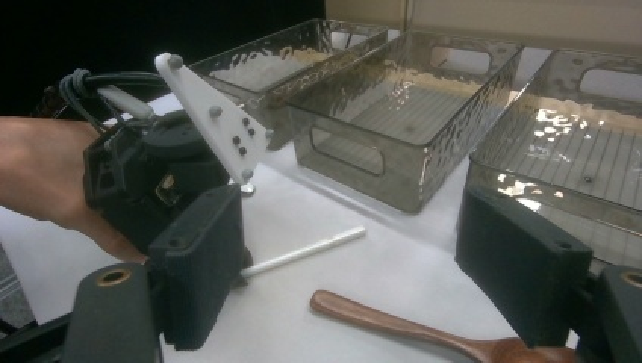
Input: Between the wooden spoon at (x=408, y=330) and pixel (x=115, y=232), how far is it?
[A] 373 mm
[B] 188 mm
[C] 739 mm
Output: B
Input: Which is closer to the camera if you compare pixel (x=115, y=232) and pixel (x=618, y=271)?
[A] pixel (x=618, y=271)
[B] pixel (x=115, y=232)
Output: A
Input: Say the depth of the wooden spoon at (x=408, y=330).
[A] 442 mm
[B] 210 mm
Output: B
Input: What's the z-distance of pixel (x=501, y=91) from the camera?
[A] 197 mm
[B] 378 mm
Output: B
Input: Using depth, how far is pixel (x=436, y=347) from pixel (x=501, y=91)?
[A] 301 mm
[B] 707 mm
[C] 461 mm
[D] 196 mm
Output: A
